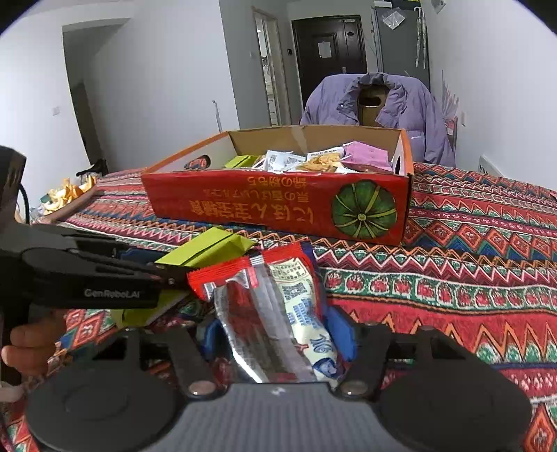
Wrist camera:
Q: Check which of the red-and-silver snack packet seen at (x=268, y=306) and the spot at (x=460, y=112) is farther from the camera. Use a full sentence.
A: Checking the red-and-silver snack packet seen at (x=268, y=306) against the spot at (x=460, y=112), the farther from the camera turns out to be the spot at (x=460, y=112).
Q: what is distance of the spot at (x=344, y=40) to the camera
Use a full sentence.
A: Along the camera's viewing axis, the spot at (x=344, y=40) is 3128 mm out.
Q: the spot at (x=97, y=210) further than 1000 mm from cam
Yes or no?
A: No.
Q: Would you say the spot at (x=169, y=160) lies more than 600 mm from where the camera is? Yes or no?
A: No.
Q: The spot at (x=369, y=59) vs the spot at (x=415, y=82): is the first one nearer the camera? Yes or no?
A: No.
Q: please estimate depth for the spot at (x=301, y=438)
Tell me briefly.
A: The depth of the spot at (x=301, y=438) is 41 mm.
